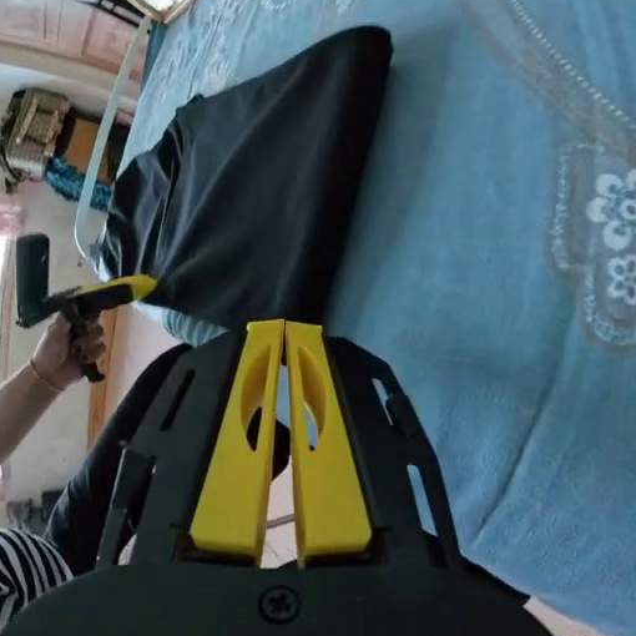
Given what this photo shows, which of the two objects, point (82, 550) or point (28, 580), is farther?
point (82, 550)

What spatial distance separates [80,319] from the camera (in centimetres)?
34.9

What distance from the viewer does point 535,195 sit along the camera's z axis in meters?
0.153

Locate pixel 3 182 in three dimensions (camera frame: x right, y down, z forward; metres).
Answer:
(-2.561, -1.173, 2.043)

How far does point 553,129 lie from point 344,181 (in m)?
0.136

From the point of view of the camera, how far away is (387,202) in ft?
0.727

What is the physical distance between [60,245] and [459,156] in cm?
340.5

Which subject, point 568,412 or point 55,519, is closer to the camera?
point 568,412

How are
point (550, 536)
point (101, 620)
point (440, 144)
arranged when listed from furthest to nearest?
point (440, 144), point (550, 536), point (101, 620)

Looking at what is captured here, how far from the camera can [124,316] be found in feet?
9.160

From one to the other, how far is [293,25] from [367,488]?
1.558 feet

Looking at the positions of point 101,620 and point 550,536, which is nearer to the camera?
point 101,620

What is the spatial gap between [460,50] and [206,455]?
269 mm

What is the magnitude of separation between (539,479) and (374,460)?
11.4cm

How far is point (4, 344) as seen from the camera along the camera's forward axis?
2438 millimetres

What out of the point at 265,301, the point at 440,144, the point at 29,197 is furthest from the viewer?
the point at 29,197

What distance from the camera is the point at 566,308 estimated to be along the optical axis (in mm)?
138

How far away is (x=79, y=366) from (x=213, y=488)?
42.5 cm

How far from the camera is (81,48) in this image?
4.384ft

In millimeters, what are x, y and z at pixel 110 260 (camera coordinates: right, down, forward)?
(-422, -124, 635)

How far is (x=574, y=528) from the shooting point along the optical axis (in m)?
0.115

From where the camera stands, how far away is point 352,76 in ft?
0.705

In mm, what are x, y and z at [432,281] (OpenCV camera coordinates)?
(64, -21, 192)
